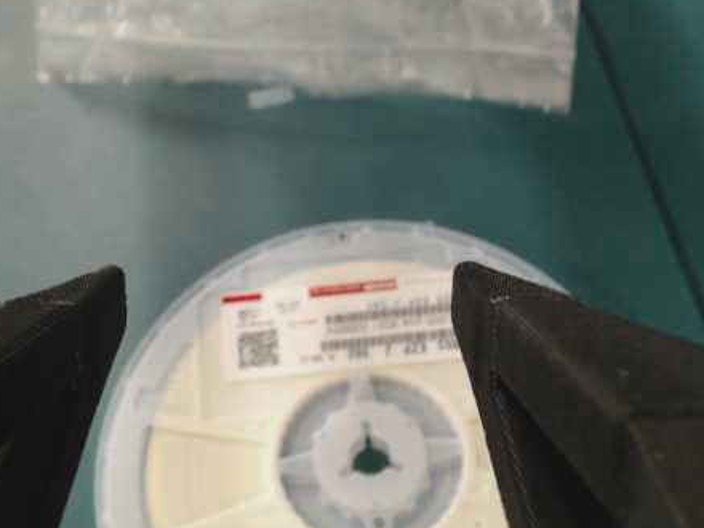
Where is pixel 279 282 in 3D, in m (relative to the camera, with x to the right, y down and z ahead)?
(-0.026, 0.006, 0.365)

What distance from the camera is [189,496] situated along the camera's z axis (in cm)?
32.8

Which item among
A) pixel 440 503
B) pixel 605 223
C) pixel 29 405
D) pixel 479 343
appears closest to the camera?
pixel 29 405

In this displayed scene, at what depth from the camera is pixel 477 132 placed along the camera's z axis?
40.9 centimetres

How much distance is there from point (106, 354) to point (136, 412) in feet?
0.66

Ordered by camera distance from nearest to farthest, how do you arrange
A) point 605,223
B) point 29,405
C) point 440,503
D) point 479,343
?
point 29,405 < point 479,343 < point 440,503 < point 605,223

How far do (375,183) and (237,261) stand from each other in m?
0.07

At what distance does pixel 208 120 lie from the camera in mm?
416

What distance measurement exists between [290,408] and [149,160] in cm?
12.5

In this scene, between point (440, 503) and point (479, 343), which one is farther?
point (440, 503)

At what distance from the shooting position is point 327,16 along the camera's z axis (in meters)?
0.43

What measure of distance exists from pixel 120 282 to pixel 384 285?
0.715 ft

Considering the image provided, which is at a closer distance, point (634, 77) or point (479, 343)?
point (479, 343)

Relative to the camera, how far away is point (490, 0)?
1.424ft

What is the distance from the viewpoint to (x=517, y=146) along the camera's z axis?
0.41 meters

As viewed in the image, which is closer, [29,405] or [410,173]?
[29,405]

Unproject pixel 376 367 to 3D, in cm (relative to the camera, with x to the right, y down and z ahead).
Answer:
(0.8, 3.4, 34.8)

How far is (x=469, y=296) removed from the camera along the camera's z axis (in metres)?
0.15

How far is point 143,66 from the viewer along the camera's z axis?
43.2cm

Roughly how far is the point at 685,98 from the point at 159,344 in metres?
0.23

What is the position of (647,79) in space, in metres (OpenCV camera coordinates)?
(0.117, -0.073, 0.419)

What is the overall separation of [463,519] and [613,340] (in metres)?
0.22

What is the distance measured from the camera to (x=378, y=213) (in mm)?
391
